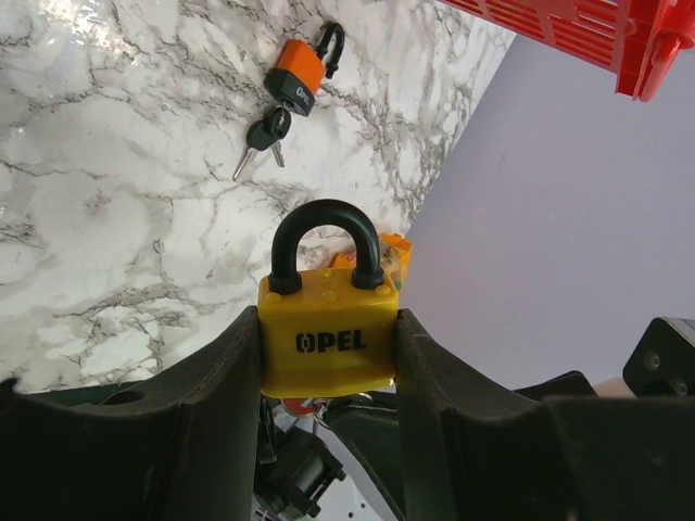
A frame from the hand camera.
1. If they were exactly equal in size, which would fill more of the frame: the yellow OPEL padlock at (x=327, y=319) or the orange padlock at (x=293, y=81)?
The yellow OPEL padlock.
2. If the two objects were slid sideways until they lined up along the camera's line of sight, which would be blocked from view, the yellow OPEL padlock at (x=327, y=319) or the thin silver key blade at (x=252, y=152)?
The thin silver key blade.
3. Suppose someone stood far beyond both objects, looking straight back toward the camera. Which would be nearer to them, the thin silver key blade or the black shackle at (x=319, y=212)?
The thin silver key blade.
